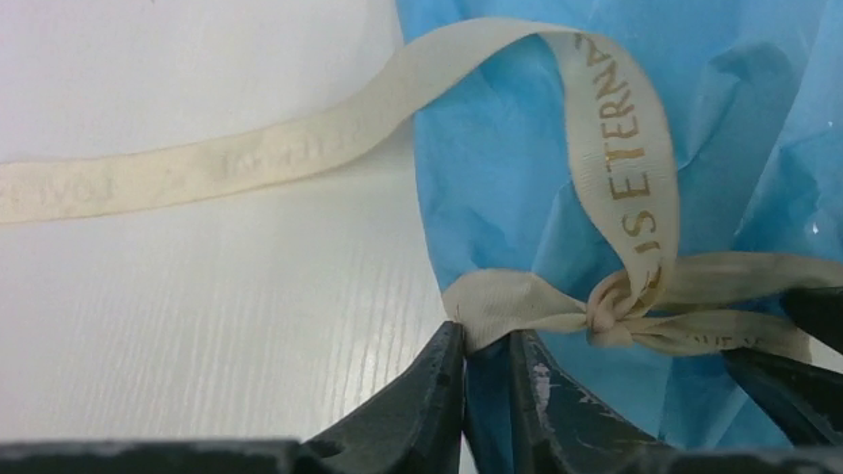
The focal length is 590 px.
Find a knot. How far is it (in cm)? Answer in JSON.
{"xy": [608, 302], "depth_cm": 15.2}
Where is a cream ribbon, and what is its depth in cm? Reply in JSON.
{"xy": [652, 308], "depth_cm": 16.8}
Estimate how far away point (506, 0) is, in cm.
21.1
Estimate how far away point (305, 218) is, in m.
0.242
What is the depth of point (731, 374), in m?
0.185
